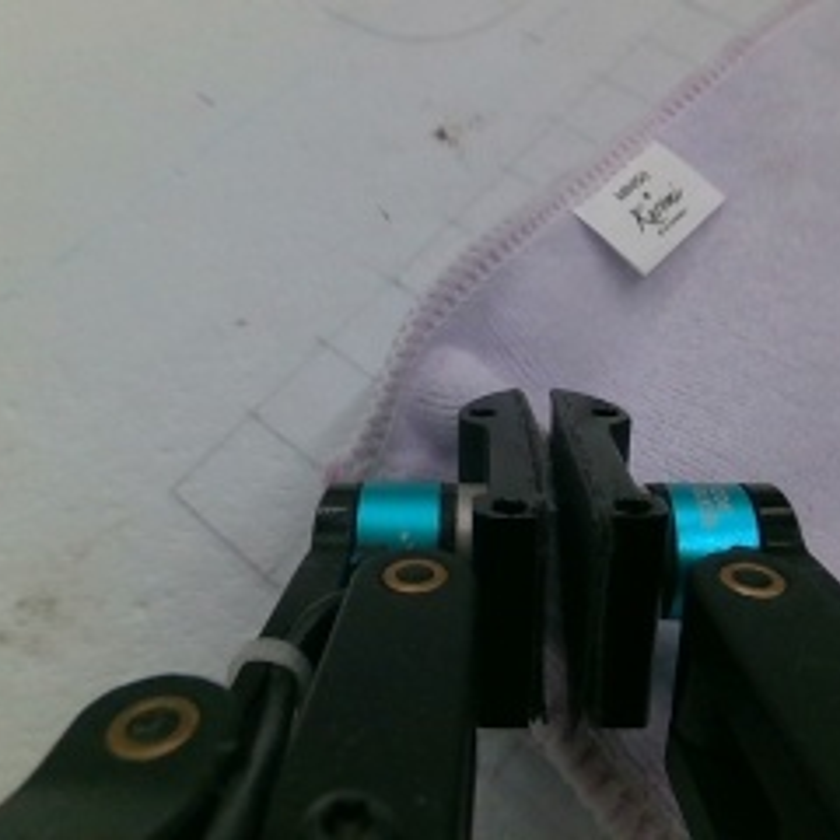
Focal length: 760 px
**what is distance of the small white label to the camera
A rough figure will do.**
161 millimetres

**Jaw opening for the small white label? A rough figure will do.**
20 millimetres

